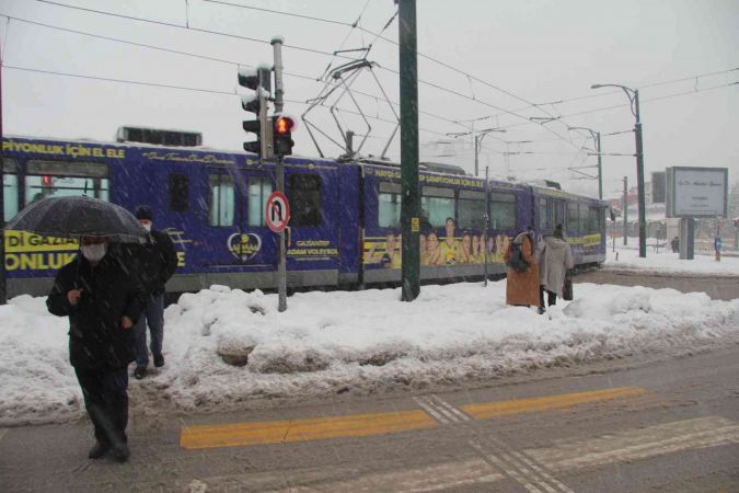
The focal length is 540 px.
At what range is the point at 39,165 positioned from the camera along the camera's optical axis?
917 centimetres

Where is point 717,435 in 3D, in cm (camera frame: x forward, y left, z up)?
(438, -280, -152)

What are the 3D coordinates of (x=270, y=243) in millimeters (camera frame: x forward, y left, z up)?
(11406, 2064, 57)

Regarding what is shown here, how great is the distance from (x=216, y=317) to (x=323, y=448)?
126 inches

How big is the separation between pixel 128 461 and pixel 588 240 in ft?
73.6

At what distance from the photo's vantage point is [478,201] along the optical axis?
16.0 metres

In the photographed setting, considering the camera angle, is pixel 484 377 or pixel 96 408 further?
pixel 484 377

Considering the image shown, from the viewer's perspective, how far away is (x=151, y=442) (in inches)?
166

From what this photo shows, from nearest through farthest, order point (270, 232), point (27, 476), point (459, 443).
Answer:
point (27, 476) < point (459, 443) < point (270, 232)

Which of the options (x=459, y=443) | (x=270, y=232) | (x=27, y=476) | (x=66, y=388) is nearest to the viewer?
(x=27, y=476)

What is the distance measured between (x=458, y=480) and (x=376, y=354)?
2.82 m

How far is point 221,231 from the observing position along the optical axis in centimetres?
1081

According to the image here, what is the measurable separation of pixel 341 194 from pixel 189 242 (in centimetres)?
362

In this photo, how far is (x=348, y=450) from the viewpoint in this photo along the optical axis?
160 inches

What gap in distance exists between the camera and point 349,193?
12641 mm

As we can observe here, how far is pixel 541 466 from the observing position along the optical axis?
377 centimetres

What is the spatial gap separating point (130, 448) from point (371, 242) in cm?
928

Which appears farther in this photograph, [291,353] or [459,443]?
[291,353]

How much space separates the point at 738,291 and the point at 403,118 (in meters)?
11.2

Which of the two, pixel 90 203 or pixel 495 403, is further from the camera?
pixel 495 403

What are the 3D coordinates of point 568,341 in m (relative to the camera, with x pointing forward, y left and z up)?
(7.50, -2.74, -1.30)

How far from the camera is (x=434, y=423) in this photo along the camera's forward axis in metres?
4.68

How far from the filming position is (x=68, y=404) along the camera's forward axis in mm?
4930
